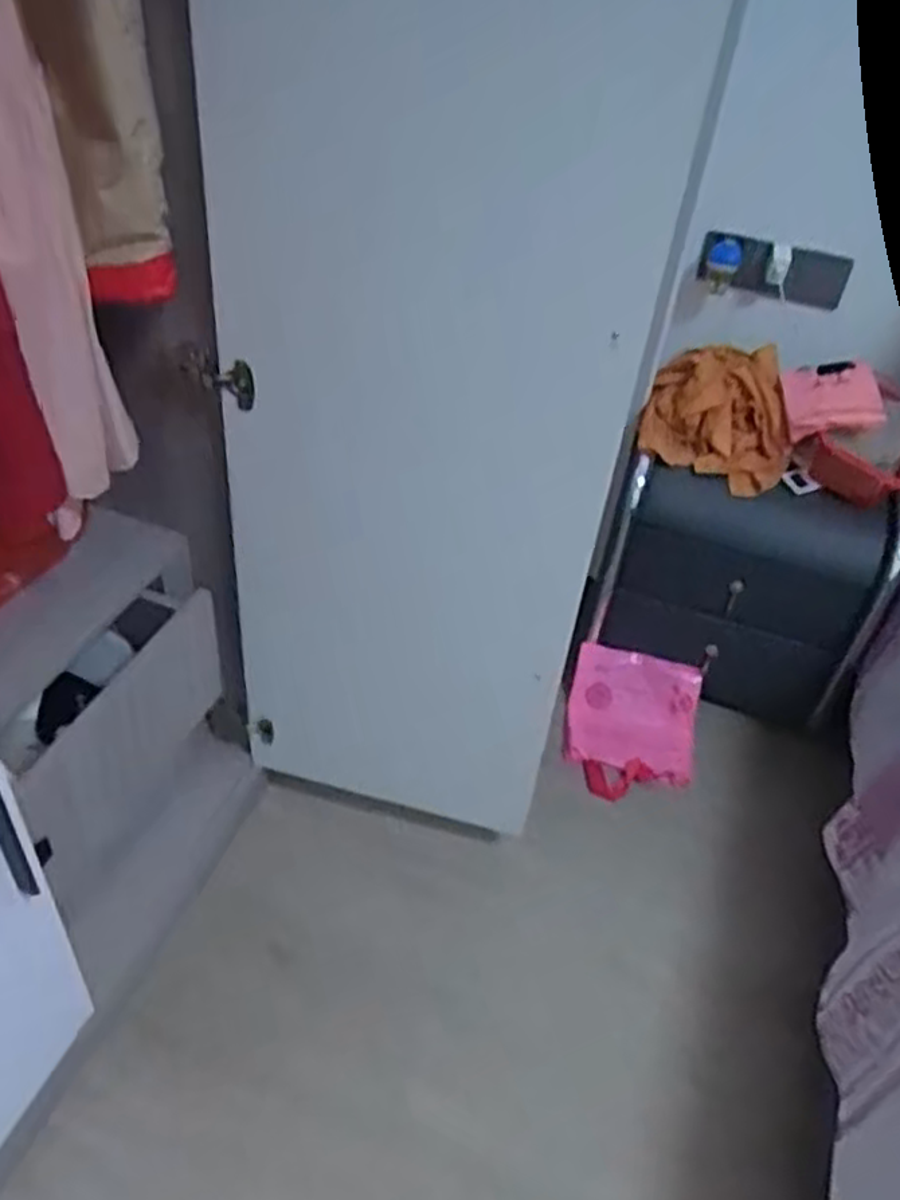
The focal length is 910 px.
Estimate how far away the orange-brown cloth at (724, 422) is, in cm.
148.8
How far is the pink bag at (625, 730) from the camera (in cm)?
159.3
